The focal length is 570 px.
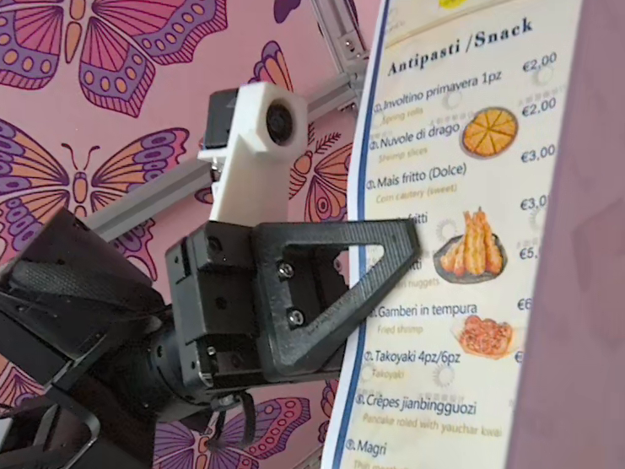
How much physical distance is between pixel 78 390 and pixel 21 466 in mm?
43

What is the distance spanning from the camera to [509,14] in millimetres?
210

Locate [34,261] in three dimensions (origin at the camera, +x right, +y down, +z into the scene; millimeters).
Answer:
(-130, 14, 286)

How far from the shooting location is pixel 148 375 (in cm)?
30.8

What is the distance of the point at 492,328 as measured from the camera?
0.20 meters

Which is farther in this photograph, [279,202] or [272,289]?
[279,202]

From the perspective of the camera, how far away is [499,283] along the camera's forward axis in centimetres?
20.2

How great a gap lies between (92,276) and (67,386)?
0.06 meters

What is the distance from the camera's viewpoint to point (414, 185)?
236 millimetres

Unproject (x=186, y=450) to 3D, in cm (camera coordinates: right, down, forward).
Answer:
(-17.0, 28.1, 78.4)

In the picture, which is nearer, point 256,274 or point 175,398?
point 256,274

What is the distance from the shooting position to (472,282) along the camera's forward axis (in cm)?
21.2

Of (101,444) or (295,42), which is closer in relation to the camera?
(101,444)

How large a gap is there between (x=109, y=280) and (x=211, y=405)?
3.11 inches

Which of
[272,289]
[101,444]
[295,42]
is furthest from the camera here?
[295,42]

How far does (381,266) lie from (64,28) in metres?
0.55

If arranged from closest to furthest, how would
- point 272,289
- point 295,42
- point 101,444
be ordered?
point 272,289
point 101,444
point 295,42

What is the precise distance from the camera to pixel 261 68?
73.3 cm

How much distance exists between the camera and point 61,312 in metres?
0.30

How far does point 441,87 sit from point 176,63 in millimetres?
527

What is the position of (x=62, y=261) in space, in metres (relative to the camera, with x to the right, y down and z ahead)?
(-0.119, 0.014, 0.291)

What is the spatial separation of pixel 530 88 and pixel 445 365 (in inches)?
3.99

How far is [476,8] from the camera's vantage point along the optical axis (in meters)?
0.22
